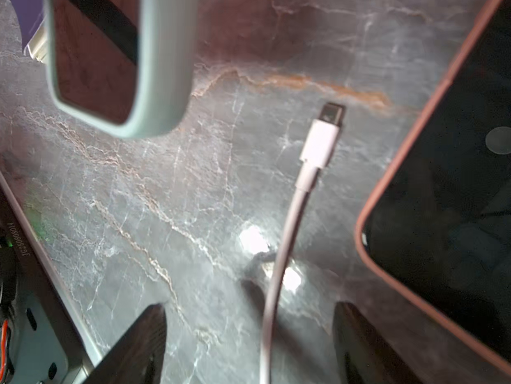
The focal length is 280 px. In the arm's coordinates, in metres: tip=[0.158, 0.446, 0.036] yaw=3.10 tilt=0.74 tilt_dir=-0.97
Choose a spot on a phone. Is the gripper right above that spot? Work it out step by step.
Phone: at (501, 223)
Going straight down, the gripper lands at: (275, 299)
Offset right in the picture ≈ 0.074 m
Offset up in the picture ≈ 0.032 m
Picture right, in the arm's axes = (cos(yaw), sin(yaw)) = (cos(3.10), sin(3.10)) = (-0.999, 0.042)
Picture up, in the arm's axes = (-sin(yaw), cos(yaw)) = (-0.042, -0.999)
Move = offset right × picture right + offset up × picture up = 0.074 × (-0.999, 0.042) + 0.032 × (-0.042, -0.999) = (-0.075, -0.029) m
Target = tip + move = (0.158, 0.446) + (-0.075, -0.029) = (0.083, 0.417) m
Length of the move = √((-0.075)² + (-0.029)²) = 0.080 m
Lined up (within 0.02 m)? 0.080 ≥ 0.02, so no
